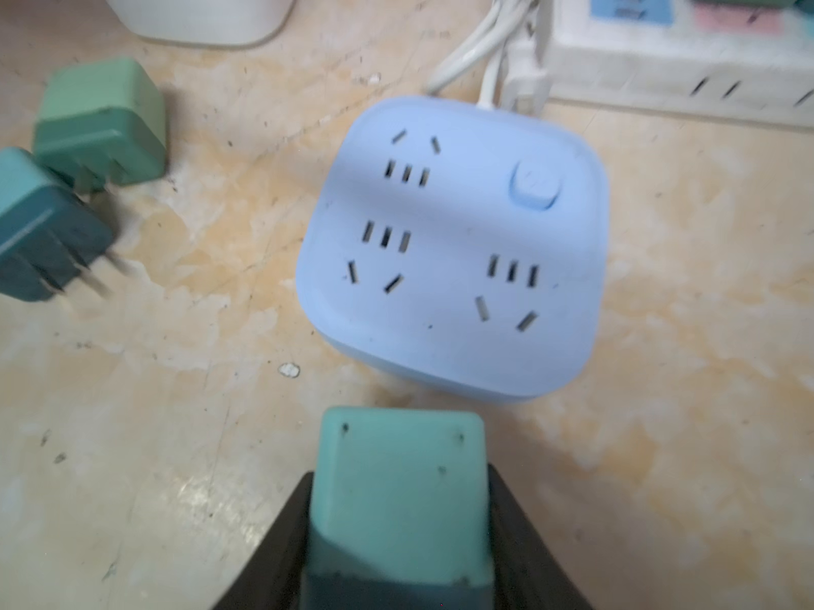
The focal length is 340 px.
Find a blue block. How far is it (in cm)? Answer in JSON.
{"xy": [397, 537], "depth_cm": 7.3}
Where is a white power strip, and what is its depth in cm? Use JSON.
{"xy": [770, 66], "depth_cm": 13.5}
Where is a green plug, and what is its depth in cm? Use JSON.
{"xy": [98, 136], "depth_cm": 13.7}
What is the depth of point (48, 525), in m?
0.116
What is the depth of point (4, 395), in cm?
13.1
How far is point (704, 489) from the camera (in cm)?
11.4
